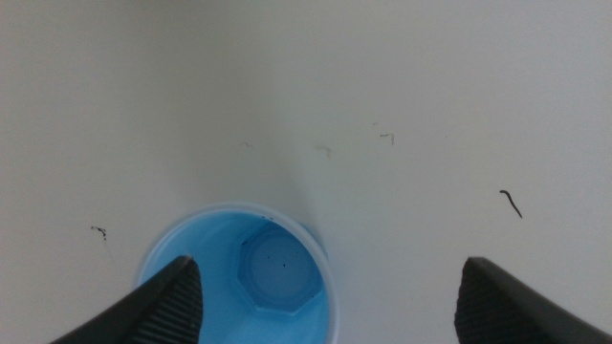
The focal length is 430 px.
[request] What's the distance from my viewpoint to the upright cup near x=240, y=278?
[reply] approx. 23.3cm
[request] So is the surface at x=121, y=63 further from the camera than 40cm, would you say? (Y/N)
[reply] N
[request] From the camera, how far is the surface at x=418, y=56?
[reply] approx. 22.5cm
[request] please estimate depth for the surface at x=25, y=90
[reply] approx. 25.7cm
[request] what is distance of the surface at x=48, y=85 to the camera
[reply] approx. 25.4cm
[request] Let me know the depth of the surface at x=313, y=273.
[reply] approx. 23.2cm
